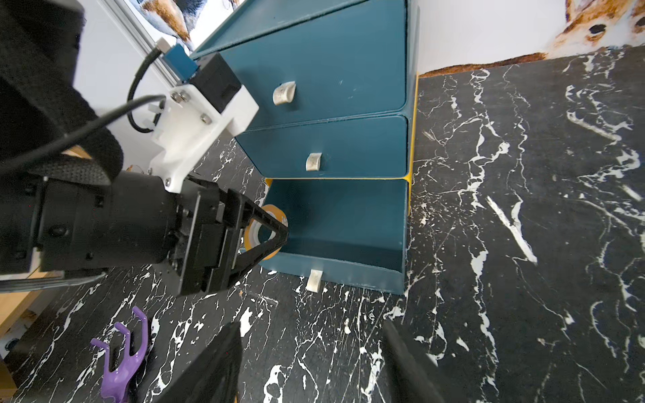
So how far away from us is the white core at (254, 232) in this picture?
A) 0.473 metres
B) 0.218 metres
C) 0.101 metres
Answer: B
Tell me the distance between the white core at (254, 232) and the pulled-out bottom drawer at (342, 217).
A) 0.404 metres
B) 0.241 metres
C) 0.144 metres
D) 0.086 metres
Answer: C
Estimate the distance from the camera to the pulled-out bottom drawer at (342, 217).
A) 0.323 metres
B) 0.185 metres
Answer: A
